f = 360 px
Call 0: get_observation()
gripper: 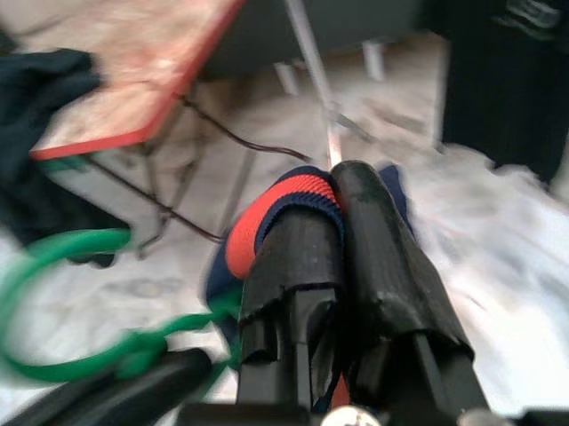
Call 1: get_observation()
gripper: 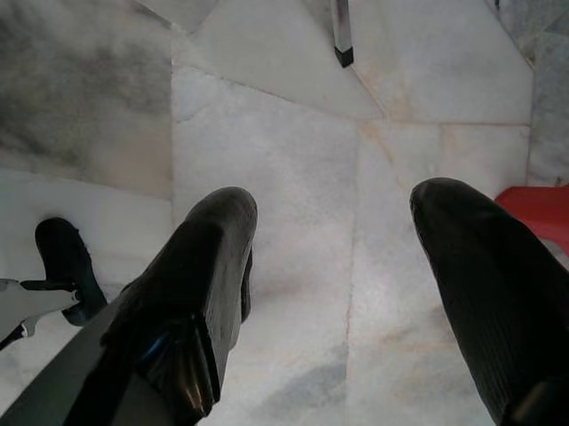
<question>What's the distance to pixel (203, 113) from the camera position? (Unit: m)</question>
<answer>0.626 metres</answer>
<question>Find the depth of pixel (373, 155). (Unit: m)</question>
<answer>0.658 metres</answer>
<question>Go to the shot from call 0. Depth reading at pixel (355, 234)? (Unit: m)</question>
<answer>0.065 metres</answer>
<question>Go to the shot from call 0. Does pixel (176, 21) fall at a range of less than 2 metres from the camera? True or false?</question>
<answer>true</answer>
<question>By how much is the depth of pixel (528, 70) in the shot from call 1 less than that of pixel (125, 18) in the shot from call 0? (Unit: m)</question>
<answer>0.286 metres</answer>
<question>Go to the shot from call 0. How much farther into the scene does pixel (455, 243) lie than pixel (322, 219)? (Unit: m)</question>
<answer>0.916 metres</answer>
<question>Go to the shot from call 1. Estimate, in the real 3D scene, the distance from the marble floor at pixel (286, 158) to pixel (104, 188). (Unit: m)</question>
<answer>0.325 metres</answer>
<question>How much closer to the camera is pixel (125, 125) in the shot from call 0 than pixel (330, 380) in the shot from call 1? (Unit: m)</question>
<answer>0.170 metres</answer>
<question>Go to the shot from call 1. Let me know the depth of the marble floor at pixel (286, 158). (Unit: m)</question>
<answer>0.647 metres</answer>
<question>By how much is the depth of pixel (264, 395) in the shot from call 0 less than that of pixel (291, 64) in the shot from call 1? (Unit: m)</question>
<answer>0.557 metres</answer>
